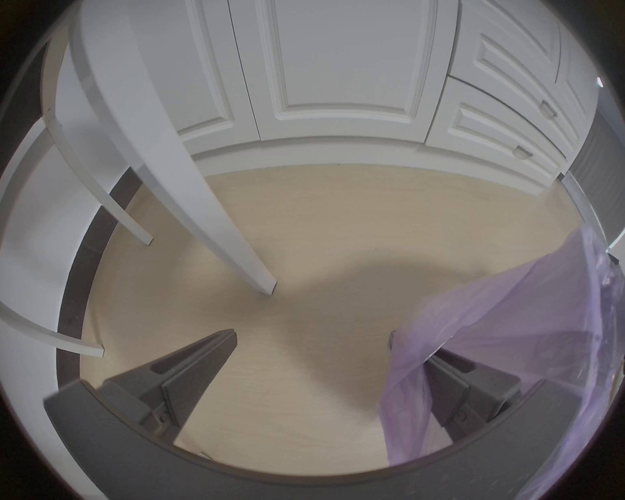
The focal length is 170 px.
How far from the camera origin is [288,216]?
0.34m

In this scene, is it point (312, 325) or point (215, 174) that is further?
point (215, 174)

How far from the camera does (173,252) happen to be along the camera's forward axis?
1.032ft

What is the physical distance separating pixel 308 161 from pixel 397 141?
0.760 feet

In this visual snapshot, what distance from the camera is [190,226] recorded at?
0.10 metres

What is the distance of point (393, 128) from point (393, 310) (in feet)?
1.26

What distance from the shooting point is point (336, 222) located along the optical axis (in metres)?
0.33

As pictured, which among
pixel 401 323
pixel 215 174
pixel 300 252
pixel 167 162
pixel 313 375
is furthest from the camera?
pixel 215 174

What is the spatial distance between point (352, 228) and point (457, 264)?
229 millimetres

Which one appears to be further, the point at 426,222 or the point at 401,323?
the point at 426,222

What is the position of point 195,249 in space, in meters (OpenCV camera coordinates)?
(-0.247, -0.003, 0.315)

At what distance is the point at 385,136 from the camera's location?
0.33 meters

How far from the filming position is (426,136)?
12.41 inches

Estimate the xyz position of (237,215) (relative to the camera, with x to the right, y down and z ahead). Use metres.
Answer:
(-0.166, -0.077, 0.352)

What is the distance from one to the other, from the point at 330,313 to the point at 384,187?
0.31 m

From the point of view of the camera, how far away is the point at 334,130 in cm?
32.7

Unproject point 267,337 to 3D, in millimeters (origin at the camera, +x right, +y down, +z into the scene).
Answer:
(-67, 131, 232)

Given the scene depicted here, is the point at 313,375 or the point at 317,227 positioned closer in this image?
the point at 313,375

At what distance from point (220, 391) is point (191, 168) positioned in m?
0.29

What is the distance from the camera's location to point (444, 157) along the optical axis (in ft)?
1.17

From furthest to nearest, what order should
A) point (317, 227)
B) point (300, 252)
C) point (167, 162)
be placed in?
point (317, 227), point (300, 252), point (167, 162)

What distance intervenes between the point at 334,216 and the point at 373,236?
88 millimetres

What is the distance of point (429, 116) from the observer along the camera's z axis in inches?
10.49
